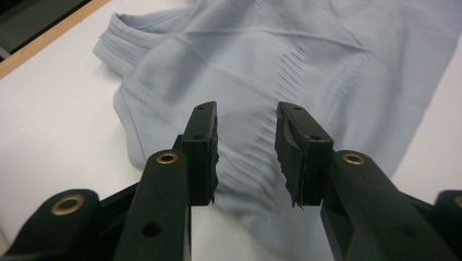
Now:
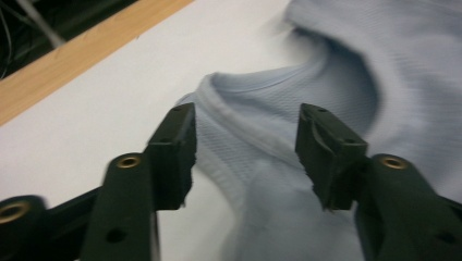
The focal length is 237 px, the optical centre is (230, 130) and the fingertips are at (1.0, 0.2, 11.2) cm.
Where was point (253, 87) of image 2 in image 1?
[157, 20]
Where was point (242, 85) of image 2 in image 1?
[147, 21]
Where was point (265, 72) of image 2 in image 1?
[160, 12]
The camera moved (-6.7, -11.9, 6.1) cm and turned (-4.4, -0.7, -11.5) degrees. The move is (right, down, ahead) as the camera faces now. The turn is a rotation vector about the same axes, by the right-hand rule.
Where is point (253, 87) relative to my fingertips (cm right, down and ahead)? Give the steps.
Match in image 1: (157, 20)
Lens distortion: small
Corrected for the turn = (157, 20) rotated by (4.4, 0.7, 11.5) degrees = (183, -15)
Shift in y = -15 − 87 = -102 px
Pixels from centre = -15 − 130 = -145 px
Depth = (focal length × move down − pixels from centre × move ahead) ÷ shift = (237 × (-11.9) − (-145) × 6.1) ÷ (-102) = (-2820.3 − (-884.5)) ÷ (-102) = -1935.8 ÷ (-102) = 19.0 cm
Right of the camera = (x − centre x) × depth ÷ focal length = (253 − 230) × 19.0 ÷ 237 = 1.8 cm
Down from the camera = (y − centre y) × depth ÷ focal length = (87 − 130) × 19.0 ÷ 237 = -3.4 cm
From the fingertips = (right, down, depth) − fingertips = (1.8, -3.4, 19.0) − (1.0, 0.2, 11.2) = (0.8, -3.6, 7.8) cm
Between the fingers? no
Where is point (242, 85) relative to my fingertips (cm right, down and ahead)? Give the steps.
Match in image 1: (147, 21)
Lens distortion: small
Corrected for the turn = (147, 21) rotated by (4.4, 0.7, 11.5) degrees = (173, -16)
Shift in y = -16 − 85 = -101 px
Pixels from centre = -16 − 130 = -146 px
Depth = (focal length × move down − pixels from centre × move ahead) ÷ shift = (237 × (-11.9) − (-146) × 6.1) ÷ (-101) = (-2820.3 − (-890.6)) ÷ (-101) = -1929.7 ÷ (-101) = 19.1 cm
Right of the camera = (x − centre x) × depth ÷ focal length = (242 − 230) × 19.1 ÷ 237 = 1.0 cm
Down from the camera = (y − centre y) × depth ÷ focal length = (85 − 130) × 19.1 ÷ 237 = -3.6 cm
From the fingertips = (right, down, depth) − fingertips = (1.0, -3.6, 19.1) − (1.0, 0.2, 11.2) = (0.0, -3.8, 7.9) cm
Between the fingers? no
